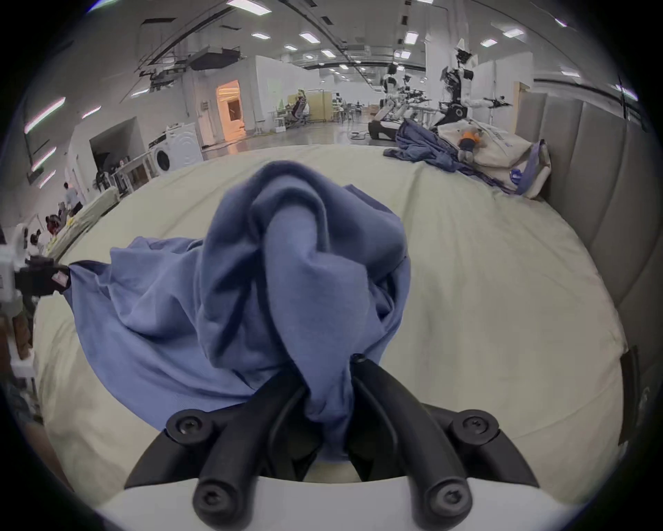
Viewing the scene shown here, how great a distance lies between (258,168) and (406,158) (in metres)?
0.405

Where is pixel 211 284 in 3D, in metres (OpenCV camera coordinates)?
(-0.057, 0.009, 0.082)

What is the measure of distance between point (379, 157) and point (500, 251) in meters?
0.414

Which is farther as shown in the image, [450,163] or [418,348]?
[450,163]

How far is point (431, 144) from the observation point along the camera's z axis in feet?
1.495

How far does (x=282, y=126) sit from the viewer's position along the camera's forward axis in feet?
16.639

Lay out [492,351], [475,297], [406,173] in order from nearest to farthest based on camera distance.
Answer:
[492,351] < [475,297] < [406,173]

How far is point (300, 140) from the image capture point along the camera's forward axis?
375.1cm

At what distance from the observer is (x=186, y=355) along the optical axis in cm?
10.9

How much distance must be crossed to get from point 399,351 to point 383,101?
417.4cm

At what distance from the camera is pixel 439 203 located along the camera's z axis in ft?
0.892

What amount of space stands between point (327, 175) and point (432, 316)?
33.8cm

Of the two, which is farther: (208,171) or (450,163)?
(208,171)

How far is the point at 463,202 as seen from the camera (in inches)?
10.98

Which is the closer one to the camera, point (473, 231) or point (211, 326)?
point (211, 326)

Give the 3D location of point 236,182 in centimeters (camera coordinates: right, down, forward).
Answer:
(-22.7, -20.0, 40.9)

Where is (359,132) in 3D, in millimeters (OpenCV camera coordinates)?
(590, -2757, 3451)

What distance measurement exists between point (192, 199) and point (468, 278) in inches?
20.79

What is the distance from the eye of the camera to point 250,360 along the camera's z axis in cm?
9.1

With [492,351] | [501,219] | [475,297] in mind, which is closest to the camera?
[492,351]

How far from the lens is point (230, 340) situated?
0.091 meters

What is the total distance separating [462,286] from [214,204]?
0.412 m

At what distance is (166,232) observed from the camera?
10.79 inches
